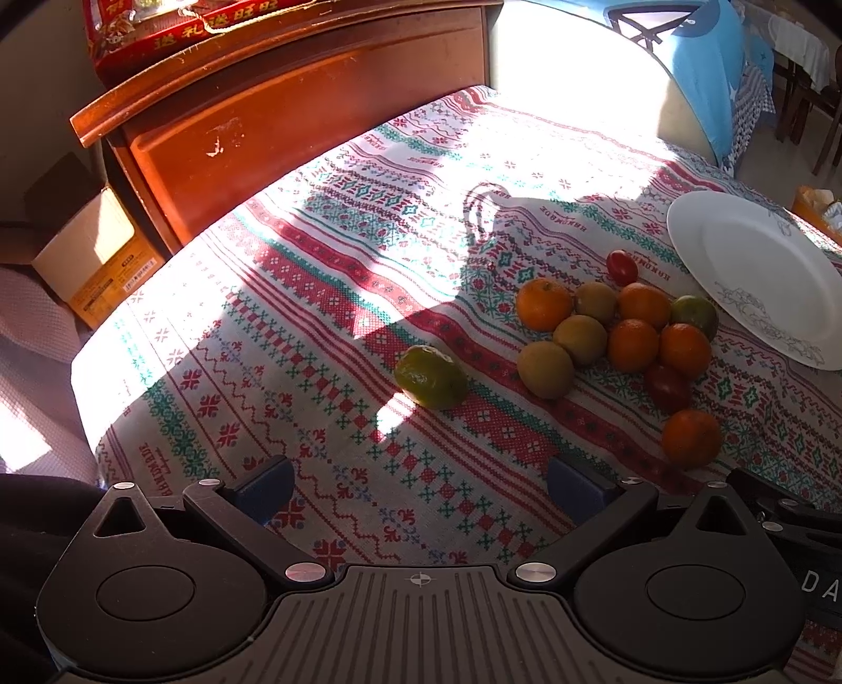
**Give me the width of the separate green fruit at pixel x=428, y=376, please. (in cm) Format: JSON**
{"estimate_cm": 3.5}

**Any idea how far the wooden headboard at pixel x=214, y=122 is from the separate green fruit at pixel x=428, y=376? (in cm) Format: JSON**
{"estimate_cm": 27.3}

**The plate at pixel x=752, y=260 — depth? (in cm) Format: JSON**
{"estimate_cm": 22.7}

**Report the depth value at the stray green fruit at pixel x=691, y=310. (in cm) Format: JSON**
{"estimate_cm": 18.4}

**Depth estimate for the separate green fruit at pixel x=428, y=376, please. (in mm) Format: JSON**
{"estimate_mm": 179}

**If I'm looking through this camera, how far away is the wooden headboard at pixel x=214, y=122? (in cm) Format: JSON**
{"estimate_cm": 24.3}

